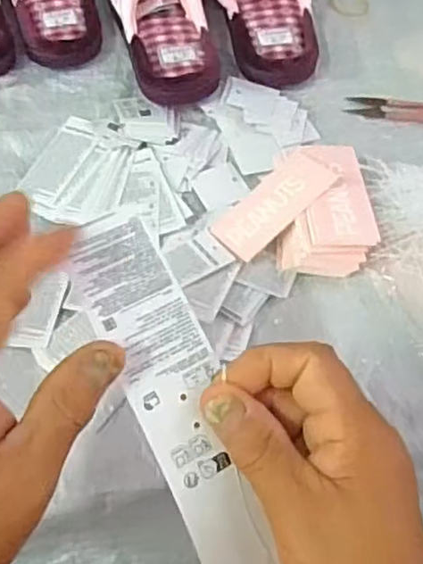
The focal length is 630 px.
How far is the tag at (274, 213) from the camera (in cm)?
47.3
